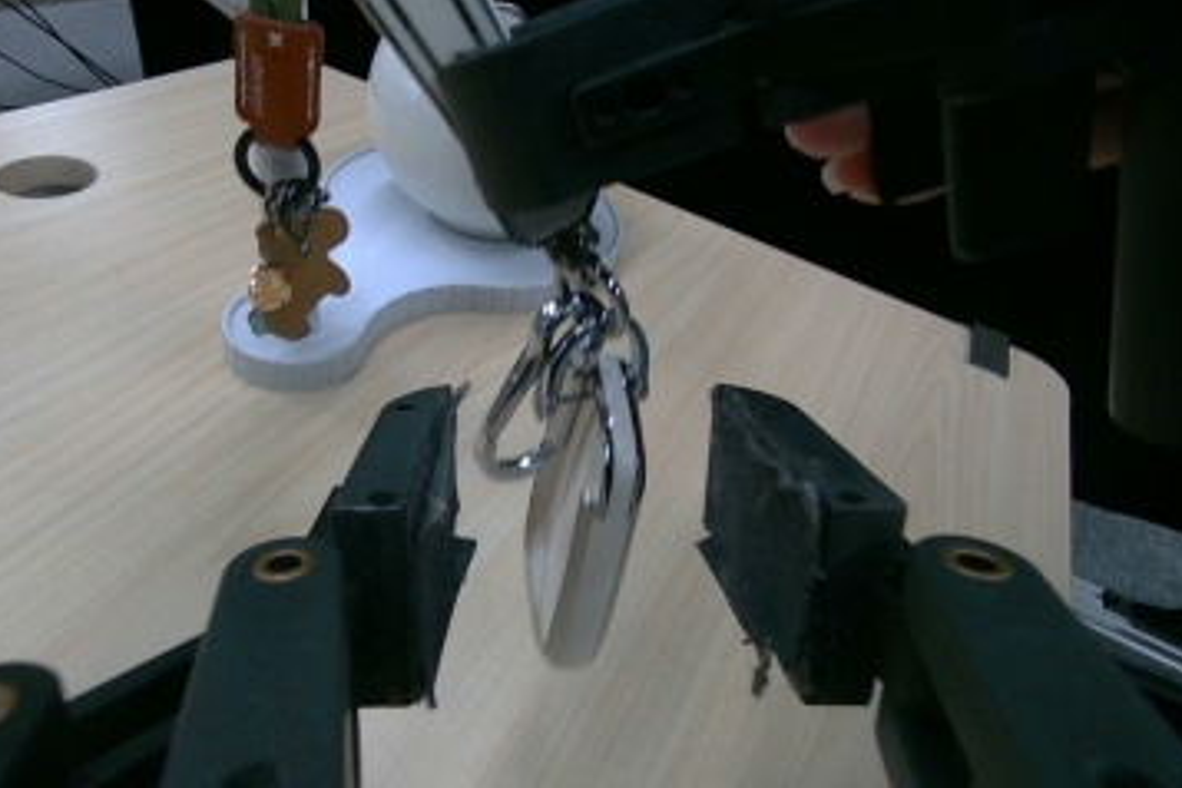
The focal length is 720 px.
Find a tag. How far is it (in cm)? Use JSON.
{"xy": [276, 44], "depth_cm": 20.6}
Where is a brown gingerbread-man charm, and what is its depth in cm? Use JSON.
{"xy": [299, 276], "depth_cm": 27.1}
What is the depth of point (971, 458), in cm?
33.1
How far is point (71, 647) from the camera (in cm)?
20.2
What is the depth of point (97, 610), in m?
0.211
